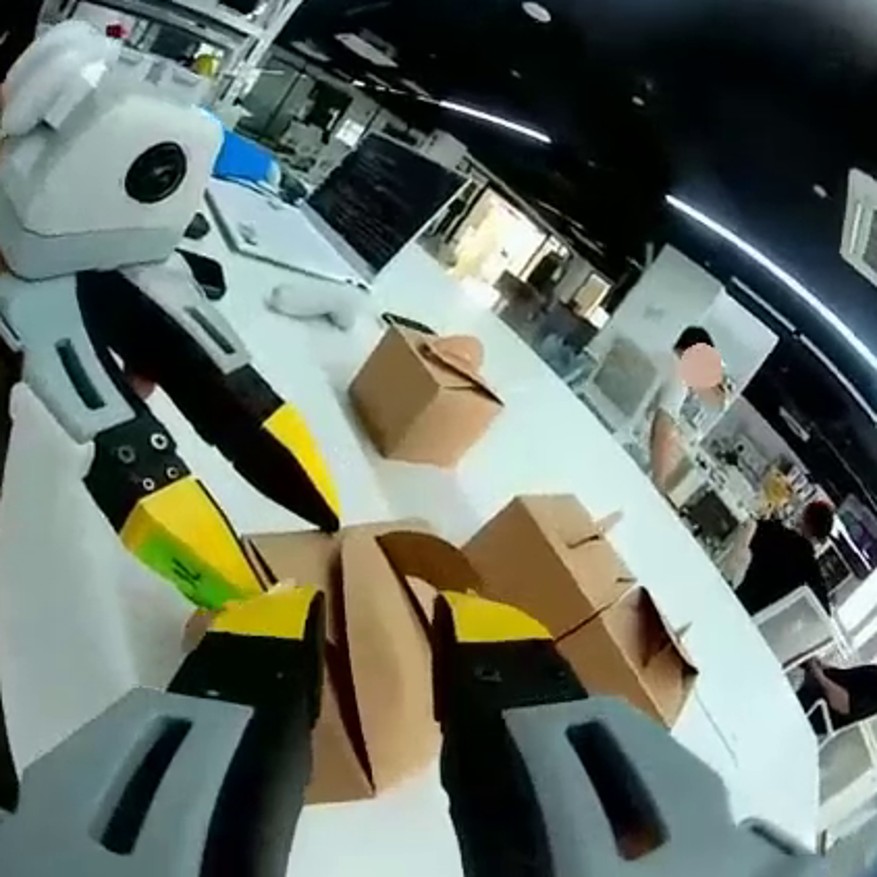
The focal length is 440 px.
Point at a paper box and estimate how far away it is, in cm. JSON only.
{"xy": [424, 406], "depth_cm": 34.8}
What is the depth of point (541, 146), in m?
4.402
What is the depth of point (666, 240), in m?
4.245
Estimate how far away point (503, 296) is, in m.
5.066
